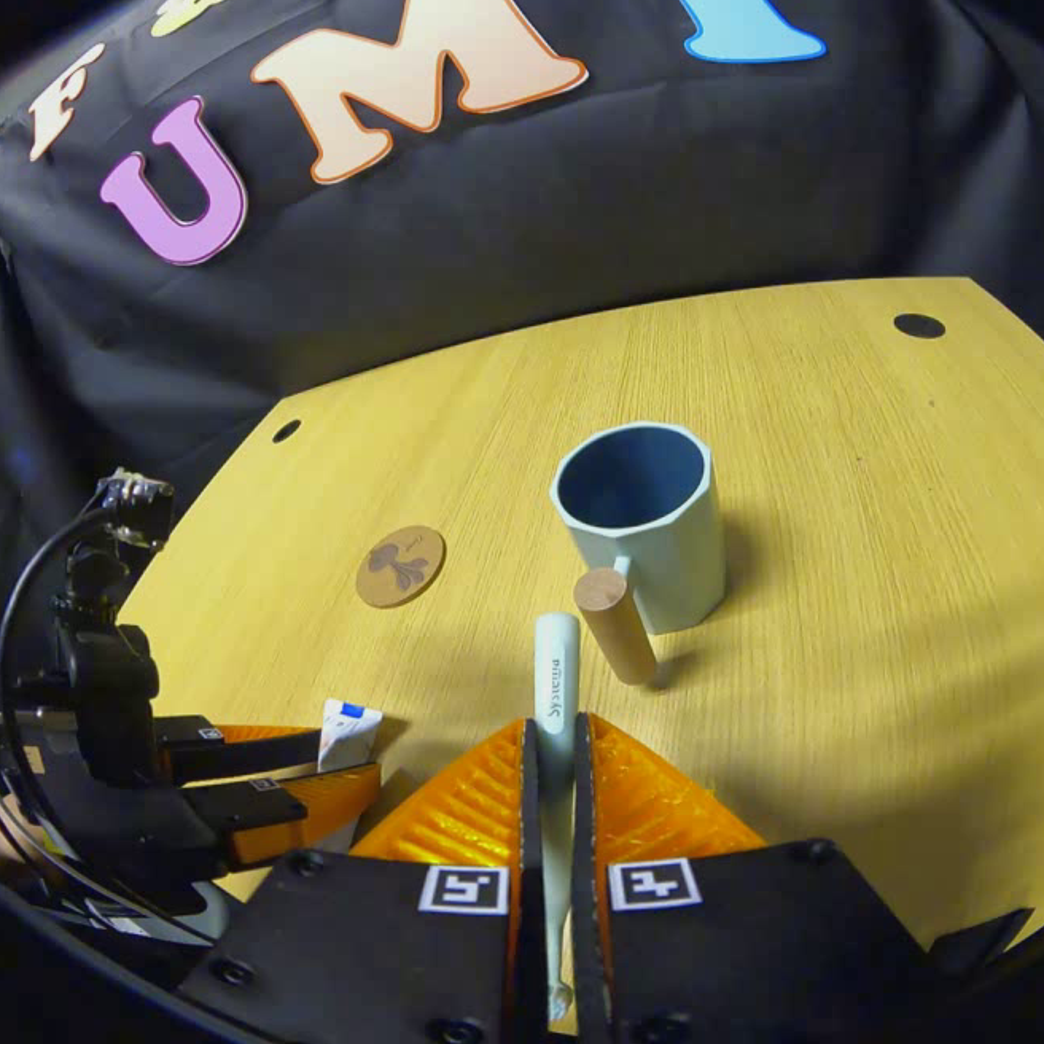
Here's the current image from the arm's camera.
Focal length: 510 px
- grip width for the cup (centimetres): 6.8
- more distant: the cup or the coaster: coaster
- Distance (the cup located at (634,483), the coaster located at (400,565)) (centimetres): 21.4
